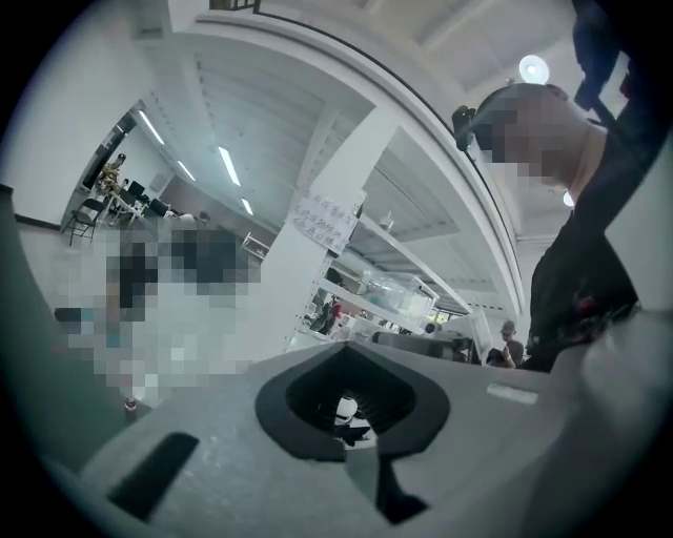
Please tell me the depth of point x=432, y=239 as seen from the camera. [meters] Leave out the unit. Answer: 2.035
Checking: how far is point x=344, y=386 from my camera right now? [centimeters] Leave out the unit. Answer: 9.6
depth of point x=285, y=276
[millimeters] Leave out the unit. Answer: 629
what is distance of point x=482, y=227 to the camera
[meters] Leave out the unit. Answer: 1.363
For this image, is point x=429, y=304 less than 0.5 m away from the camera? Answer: Nope
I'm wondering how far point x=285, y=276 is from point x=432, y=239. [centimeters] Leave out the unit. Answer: 212.4
